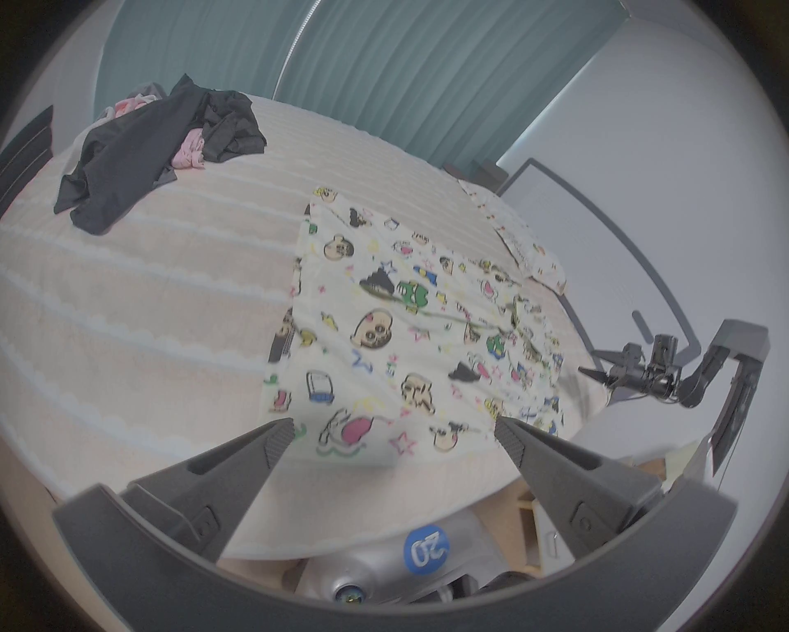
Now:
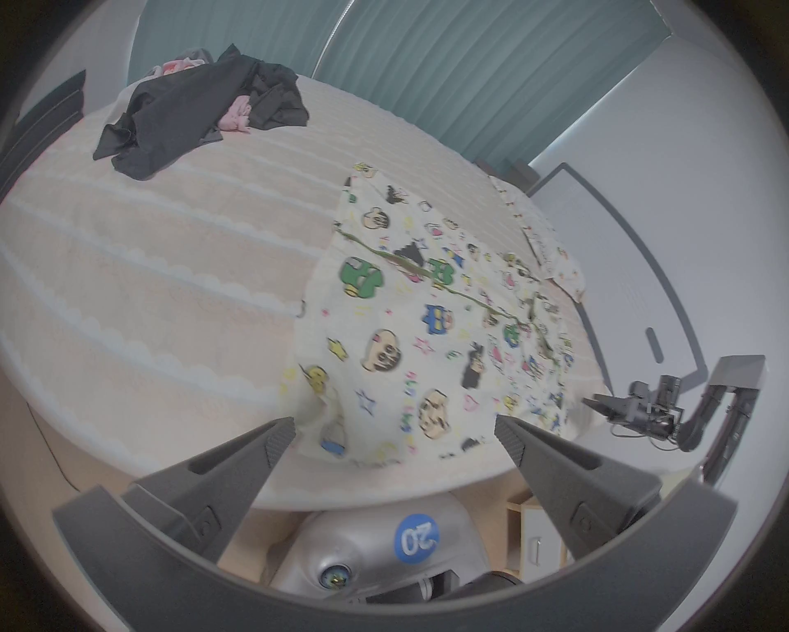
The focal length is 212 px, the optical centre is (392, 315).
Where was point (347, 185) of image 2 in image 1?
[306, 214]
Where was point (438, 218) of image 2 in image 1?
[407, 235]
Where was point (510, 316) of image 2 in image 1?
[492, 327]
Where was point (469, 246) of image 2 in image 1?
[441, 259]
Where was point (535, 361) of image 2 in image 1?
[524, 367]
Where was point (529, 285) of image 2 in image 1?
[508, 290]
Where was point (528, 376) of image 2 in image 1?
[518, 386]
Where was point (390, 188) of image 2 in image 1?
[352, 211]
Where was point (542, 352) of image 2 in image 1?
[530, 356]
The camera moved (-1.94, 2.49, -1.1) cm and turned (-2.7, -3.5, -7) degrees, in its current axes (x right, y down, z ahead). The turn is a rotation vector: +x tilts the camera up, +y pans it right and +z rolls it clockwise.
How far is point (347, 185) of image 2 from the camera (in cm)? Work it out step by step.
Match in image 1: (306, 214)
Lens distortion: too large to triangulate
Depth ≈ 30.7 cm
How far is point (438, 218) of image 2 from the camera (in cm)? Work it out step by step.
Match in image 1: (407, 235)
Lens distortion: small
Corrected for the turn = (407, 235) rotated by (2.7, 3.5, 7) degrees = (431, 226)
Disparity in y = 226 - 218 = 8 px, too small to triangulate
Depth ≈ 40.2 cm
